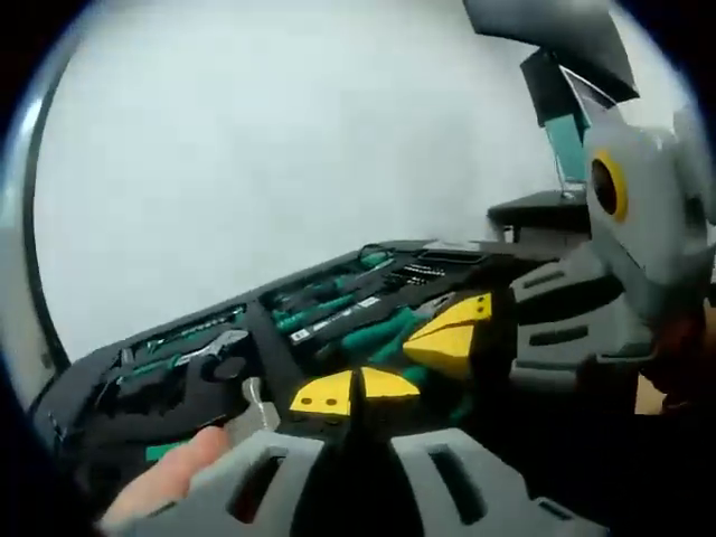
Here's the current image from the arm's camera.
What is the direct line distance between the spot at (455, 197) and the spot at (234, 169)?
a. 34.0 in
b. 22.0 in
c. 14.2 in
a. 34.0 in
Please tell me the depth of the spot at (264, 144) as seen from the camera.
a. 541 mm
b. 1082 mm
a. 541 mm
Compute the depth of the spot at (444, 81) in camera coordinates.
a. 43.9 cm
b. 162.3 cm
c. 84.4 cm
c. 84.4 cm
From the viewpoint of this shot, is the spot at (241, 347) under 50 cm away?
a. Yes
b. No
a. Yes
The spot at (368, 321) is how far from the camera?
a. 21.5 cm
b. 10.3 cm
a. 21.5 cm
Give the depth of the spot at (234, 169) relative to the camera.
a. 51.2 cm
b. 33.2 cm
a. 51.2 cm
